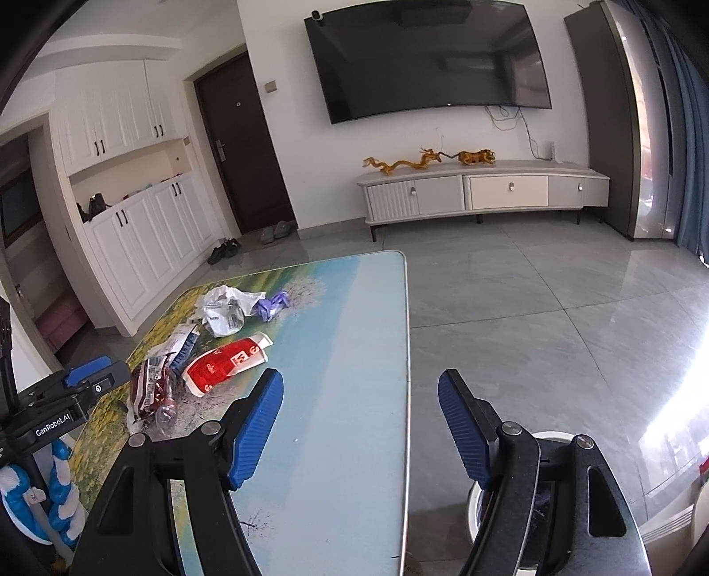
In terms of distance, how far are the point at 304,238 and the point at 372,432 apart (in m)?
2.045

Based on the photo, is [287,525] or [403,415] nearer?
[287,525]

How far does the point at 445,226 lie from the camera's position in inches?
67.97

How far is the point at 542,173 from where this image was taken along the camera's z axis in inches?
50.97

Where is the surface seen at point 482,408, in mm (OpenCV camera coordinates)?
(41, 36, 82)

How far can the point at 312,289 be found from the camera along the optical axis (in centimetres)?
46.4

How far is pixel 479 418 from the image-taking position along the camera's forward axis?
0.077 m

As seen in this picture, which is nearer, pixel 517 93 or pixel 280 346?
pixel 280 346

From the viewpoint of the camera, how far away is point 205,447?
0.206ft

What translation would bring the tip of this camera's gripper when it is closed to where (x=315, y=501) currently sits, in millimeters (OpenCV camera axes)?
(-39, 129, 52)

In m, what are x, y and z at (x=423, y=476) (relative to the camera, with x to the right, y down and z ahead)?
(0.152, 0.423, 0.552)

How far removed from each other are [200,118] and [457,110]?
2501 millimetres

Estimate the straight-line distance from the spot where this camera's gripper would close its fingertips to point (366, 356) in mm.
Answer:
185

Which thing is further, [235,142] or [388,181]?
[235,142]

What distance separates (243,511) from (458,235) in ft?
5.514

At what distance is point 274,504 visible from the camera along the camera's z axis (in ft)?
0.596

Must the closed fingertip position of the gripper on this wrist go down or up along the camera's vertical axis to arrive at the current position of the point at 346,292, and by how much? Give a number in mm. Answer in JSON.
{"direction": "up", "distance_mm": 52}

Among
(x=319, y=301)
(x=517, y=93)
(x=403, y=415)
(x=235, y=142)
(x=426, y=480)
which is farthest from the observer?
(x=235, y=142)

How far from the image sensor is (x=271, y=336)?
1.260 feet

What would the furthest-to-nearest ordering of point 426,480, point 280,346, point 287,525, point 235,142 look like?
point 235,142
point 426,480
point 280,346
point 287,525

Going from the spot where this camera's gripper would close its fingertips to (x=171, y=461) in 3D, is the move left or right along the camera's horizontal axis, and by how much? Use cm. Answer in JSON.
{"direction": "left", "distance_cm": 6.0}

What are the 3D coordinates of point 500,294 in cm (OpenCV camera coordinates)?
(58.7, -3.2, 104.8)

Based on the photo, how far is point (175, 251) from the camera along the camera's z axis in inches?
80.32

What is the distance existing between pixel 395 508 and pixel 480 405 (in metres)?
0.149

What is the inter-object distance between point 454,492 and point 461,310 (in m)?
0.691

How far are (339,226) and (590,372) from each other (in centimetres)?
183.9

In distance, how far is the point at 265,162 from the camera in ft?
7.653
